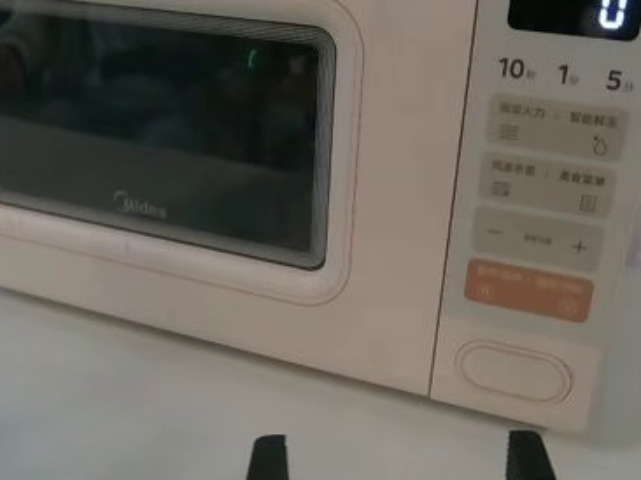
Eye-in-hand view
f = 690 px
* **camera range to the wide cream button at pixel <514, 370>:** 338 mm.
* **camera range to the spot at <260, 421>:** 361 mm.
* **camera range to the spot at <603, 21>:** 267 mm.
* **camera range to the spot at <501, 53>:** 287 mm.
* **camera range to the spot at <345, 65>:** 317 mm.
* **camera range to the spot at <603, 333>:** 315 mm.
